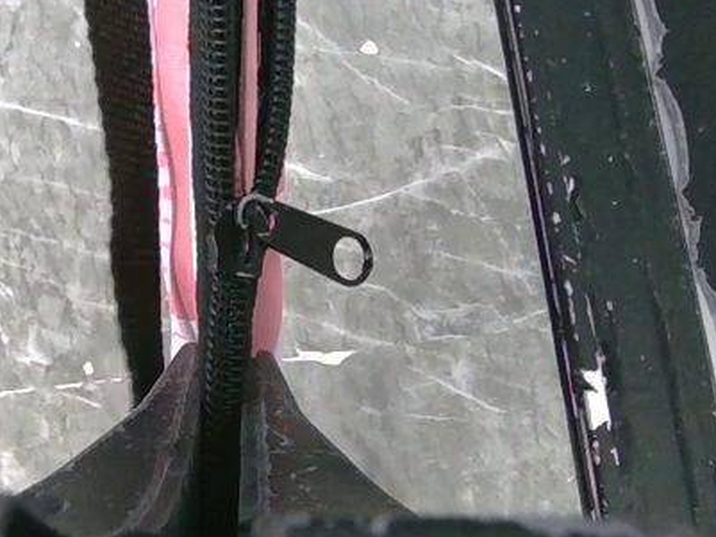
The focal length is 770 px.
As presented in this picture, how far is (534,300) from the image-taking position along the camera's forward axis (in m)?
0.42

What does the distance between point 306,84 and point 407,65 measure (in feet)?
0.19

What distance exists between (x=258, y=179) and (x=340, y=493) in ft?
0.18

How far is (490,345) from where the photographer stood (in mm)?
413

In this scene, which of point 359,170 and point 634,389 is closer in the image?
point 634,389

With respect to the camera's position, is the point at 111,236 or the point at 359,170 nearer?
the point at 111,236

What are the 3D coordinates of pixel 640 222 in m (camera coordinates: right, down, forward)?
(0.144, -0.024, 0.416)

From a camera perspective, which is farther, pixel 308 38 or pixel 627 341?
pixel 308 38

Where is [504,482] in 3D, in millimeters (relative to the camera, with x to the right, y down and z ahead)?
(73, 108, 400)

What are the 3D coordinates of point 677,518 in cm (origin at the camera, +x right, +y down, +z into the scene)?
(15.2, 12.1, 38.9)

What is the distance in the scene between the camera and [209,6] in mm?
113

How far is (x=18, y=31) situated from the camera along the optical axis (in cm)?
47.1

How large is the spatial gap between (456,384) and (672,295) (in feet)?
0.38

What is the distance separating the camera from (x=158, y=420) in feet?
0.33

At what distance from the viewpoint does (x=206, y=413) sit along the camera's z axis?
0.11 meters

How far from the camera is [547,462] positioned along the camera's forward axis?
0.40m

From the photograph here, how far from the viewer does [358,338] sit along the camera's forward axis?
0.42 meters

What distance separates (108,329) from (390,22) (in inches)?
9.46

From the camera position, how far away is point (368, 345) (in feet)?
1.37

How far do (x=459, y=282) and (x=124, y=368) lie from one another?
0.630ft

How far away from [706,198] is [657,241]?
0.103ft
